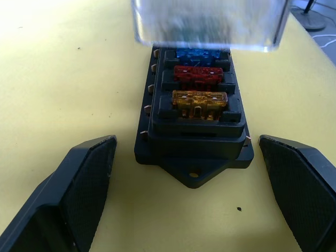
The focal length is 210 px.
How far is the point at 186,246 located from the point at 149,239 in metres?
0.01

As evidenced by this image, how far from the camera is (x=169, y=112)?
0.08 meters

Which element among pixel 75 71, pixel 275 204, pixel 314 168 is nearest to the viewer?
pixel 314 168

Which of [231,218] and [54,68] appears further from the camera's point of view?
[54,68]

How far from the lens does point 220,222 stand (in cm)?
7.9

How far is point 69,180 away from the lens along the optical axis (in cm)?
6.1

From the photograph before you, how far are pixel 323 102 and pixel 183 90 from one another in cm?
9.0

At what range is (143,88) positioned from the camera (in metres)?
0.12

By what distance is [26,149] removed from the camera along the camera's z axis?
97 mm

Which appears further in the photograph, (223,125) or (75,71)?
(75,71)

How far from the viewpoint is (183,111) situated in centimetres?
8.1

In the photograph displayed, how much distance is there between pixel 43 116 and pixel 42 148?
21 mm

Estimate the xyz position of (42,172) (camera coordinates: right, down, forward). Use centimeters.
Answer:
(-5.4, 2.0, 9.0)

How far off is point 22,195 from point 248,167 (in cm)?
9.5

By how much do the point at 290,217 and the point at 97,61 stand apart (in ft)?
0.44

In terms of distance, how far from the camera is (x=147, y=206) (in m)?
0.08

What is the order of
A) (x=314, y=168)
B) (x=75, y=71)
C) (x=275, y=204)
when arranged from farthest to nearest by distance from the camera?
(x=75, y=71) > (x=275, y=204) > (x=314, y=168)

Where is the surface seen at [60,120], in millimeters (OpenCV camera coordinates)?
(-55, -3, 108)

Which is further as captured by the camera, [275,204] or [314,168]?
[275,204]

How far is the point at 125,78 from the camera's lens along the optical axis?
0.13m

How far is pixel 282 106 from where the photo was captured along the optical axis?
0.12 metres

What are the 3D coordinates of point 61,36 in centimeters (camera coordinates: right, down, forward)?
(-8.2, -6.9, 16.1)
